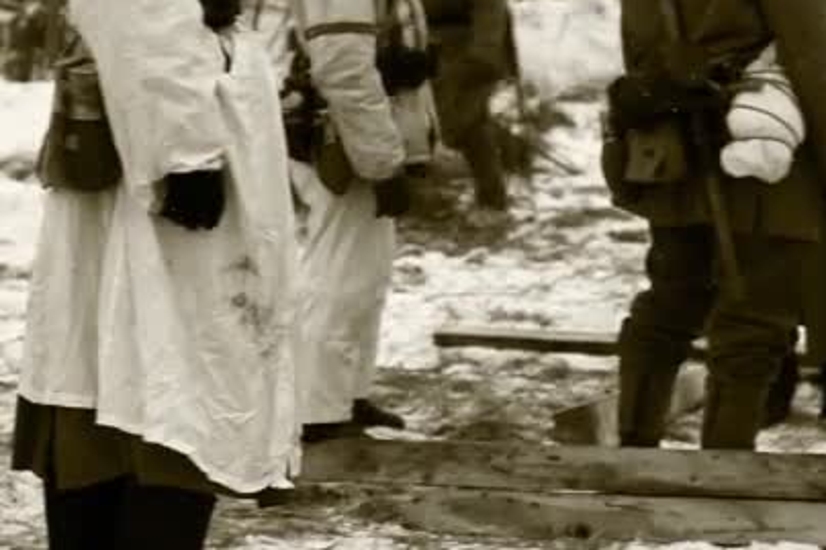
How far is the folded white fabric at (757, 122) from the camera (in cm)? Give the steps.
Opposite edges: (774, 46), (752, 179)
Actual span ≈ 31.1 cm
Span in the image = sqrt((774 - 752)^2 + (179 - 46)^2) = 135 px
Focal length ≈ 4320 px
Depth = focal length * actual span / span in the image = 4320 * 31.1 / 135 = 995.2 cm
